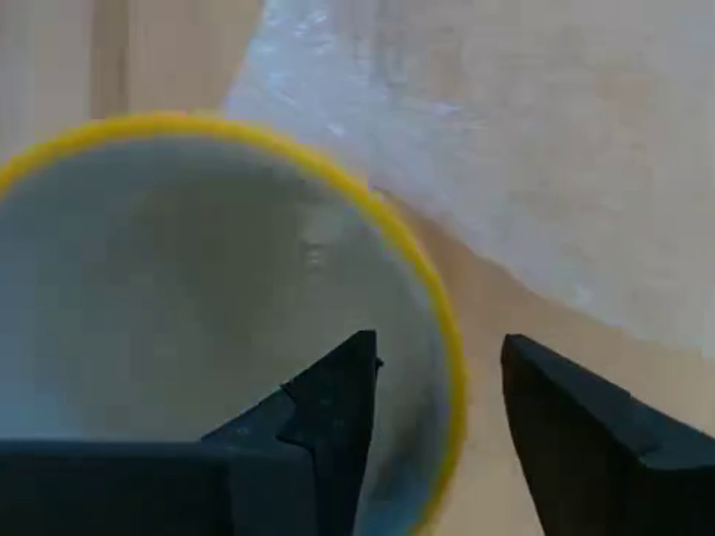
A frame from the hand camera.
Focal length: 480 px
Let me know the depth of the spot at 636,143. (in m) The camera is 0.165 m from the spot at 636,143.
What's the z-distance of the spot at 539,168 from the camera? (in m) Depth: 0.173 m.
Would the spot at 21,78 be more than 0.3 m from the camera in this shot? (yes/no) no
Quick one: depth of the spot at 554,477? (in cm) 7.6 cm.
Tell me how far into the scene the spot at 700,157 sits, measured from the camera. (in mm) Its depth is about 162 mm.
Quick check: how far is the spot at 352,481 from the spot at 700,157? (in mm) About 166 mm, straight-line.
